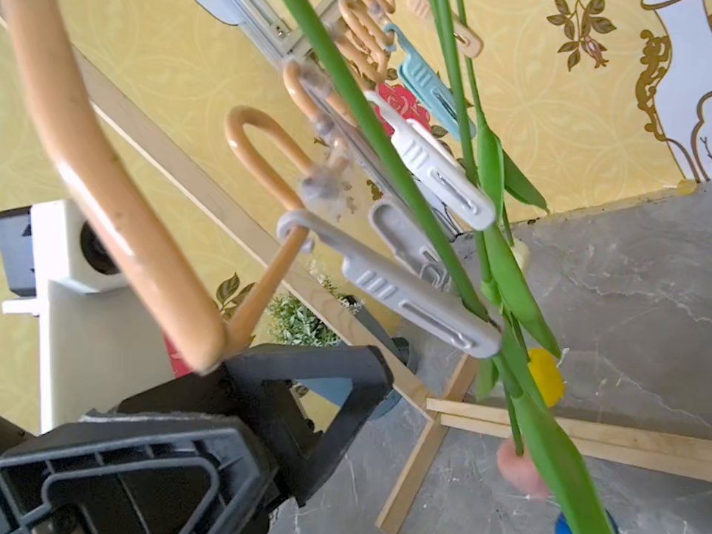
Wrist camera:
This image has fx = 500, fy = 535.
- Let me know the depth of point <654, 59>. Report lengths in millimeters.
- ~515 millimeters
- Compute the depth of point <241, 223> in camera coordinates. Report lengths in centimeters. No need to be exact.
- ~49 centimeters
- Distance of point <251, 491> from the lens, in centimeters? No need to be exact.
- ~14 centimeters
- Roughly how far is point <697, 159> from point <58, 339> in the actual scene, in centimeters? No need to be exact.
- ~64 centimeters
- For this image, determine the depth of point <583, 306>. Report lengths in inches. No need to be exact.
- ~22 inches
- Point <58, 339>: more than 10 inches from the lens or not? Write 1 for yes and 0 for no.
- 0
